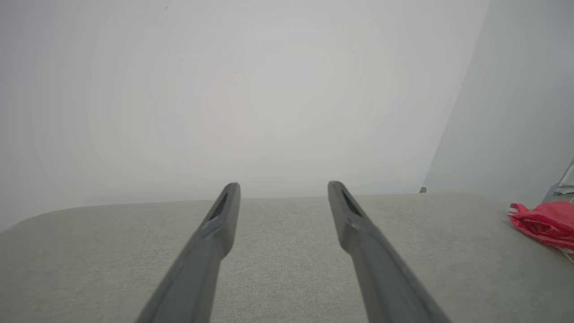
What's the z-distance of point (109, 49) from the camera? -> Maybe 0.404 m.
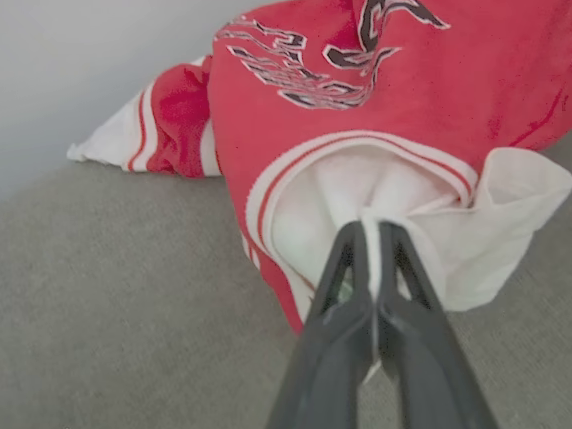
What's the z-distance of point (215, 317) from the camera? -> Maybe 0.287 m.
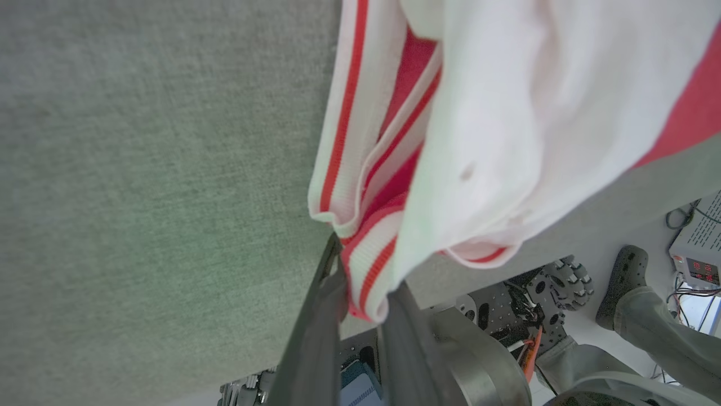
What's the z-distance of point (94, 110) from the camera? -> Maybe 0.086 m.
